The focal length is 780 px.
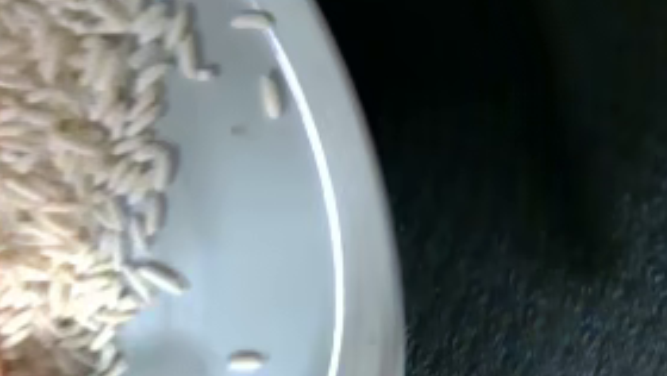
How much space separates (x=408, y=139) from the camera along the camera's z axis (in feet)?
0.383

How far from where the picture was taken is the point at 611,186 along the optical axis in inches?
4.32

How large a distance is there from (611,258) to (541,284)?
0.037 feet

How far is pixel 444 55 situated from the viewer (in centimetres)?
11.2

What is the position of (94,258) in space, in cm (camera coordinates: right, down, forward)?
(-3.6, 1.1, 12.6)

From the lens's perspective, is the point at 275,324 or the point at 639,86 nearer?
the point at 639,86

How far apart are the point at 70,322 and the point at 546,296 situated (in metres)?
0.076

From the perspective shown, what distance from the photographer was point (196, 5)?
4.54 inches

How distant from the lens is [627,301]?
11.3cm

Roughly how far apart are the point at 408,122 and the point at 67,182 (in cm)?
5.1

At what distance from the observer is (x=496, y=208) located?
0.115m

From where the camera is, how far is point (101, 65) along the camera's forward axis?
118 millimetres

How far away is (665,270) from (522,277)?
22mm

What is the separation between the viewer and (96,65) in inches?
4.64

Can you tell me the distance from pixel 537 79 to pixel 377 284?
0.038 metres

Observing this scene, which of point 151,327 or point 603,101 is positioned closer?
point 603,101

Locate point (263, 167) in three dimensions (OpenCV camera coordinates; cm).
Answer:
(-1.0, -0.3, 11.9)

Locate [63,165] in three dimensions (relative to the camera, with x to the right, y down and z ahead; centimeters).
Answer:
(-3.9, -0.3, 12.2)

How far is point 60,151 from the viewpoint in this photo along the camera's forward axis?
12.1 cm

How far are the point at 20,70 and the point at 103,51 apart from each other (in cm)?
1.2
